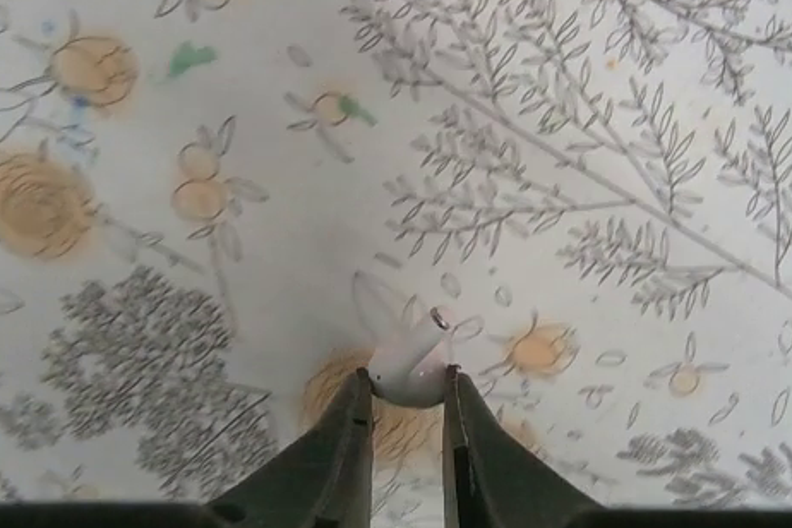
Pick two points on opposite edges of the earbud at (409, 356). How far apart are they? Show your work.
Physical span ≈ 1.7 cm
Edges: (373, 354), (443, 359)
Apparent span = √((443 - 373)² + (359 - 354)²) = 70 px
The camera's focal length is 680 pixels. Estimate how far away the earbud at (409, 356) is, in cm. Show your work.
Distance from the camera = focal length · physical span / apparent span = 680 · 1.7 / 70 = 16.5 cm
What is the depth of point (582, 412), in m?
0.208
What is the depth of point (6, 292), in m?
0.181
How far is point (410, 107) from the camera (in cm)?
17.1
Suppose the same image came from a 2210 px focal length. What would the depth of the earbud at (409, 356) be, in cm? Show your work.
Distance from the camera = focal length · physical span / apparent span = 2210 · 1.7 / 70 = 53.7 cm
